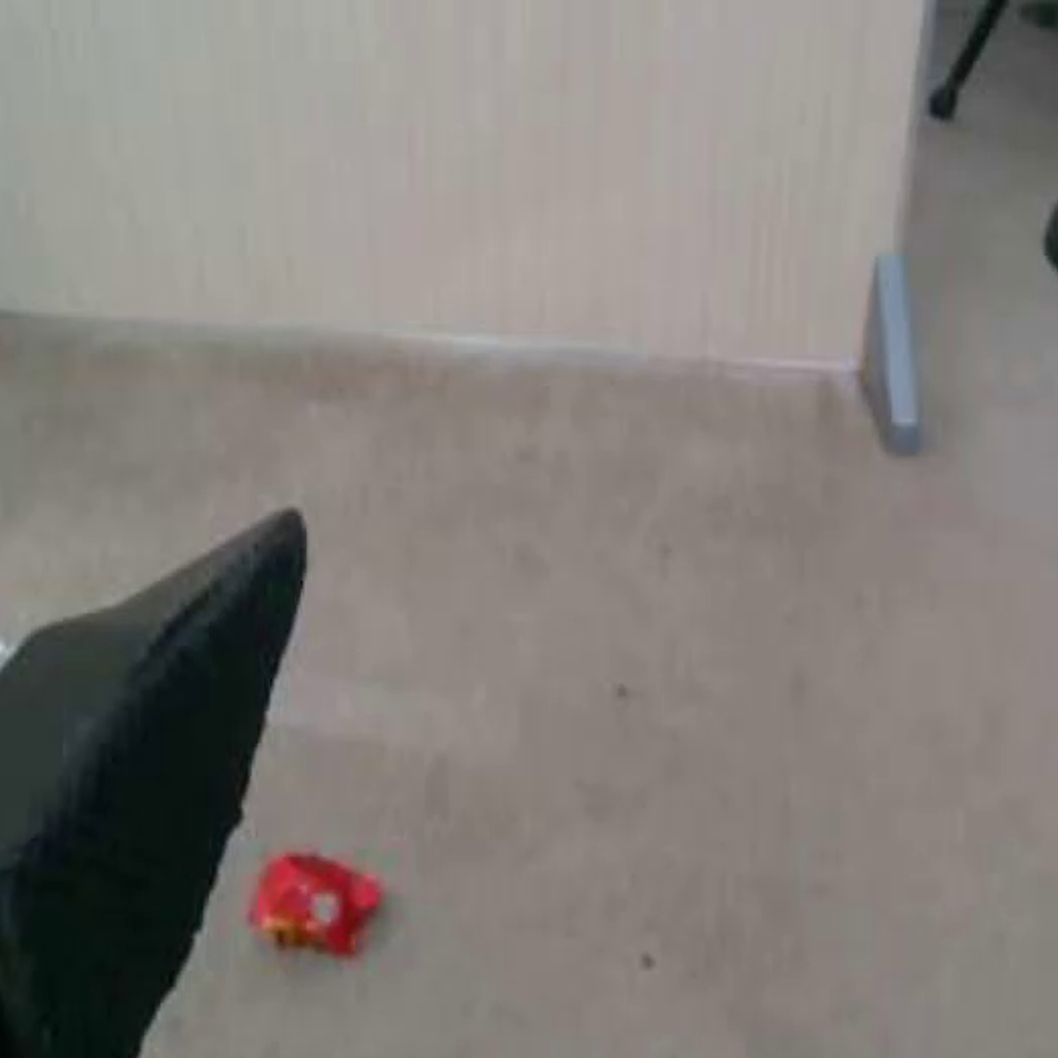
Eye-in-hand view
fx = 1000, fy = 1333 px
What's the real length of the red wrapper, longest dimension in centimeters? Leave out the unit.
6.6
